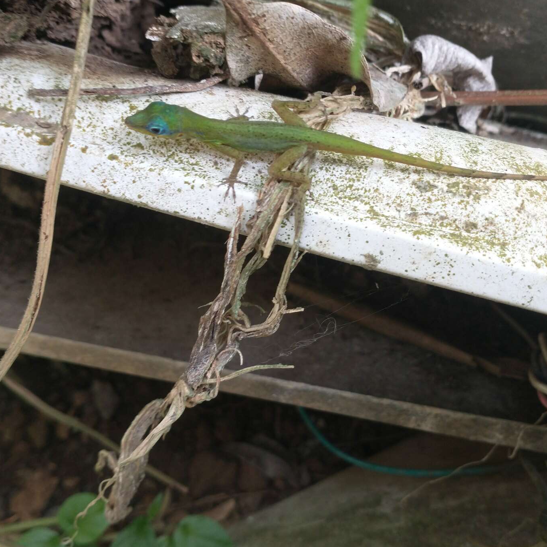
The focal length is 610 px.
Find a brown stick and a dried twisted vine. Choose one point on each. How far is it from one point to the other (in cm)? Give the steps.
Brown stick: at (137, 89), depth ≈ 20.3 cm
Dried twisted vine: at (211, 338), depth ≈ 18.9 cm
Gap in the image plane ≈ 8.6 cm
Depth gap = 20.3 - 18.9 = 1.4 cm
Distance = √(gap in the image plane² + depth gap²) = √(8.6² + 1.4²) = 8.7 cm
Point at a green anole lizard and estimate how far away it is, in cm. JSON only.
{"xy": [293, 145], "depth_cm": 19.5}
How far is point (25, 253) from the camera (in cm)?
29.6
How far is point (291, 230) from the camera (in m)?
0.181
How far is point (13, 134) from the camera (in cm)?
17.9
